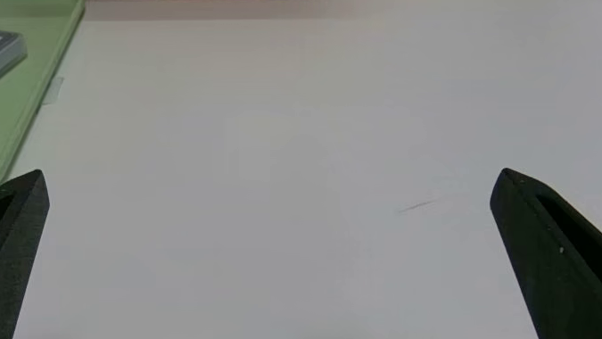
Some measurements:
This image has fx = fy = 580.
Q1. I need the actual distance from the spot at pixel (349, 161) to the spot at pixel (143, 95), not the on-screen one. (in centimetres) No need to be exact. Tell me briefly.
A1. Best guess: 13 cm.

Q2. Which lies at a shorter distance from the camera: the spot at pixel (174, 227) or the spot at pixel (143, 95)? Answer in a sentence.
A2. It's the spot at pixel (174, 227).

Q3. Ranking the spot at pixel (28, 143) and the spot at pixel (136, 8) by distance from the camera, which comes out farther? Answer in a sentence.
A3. The spot at pixel (136, 8) is farther.

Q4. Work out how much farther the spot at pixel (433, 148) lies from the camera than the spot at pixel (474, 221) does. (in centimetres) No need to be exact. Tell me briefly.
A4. 4 cm farther.

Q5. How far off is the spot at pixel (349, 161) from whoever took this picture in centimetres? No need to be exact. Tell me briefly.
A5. Looks like 30 cm.

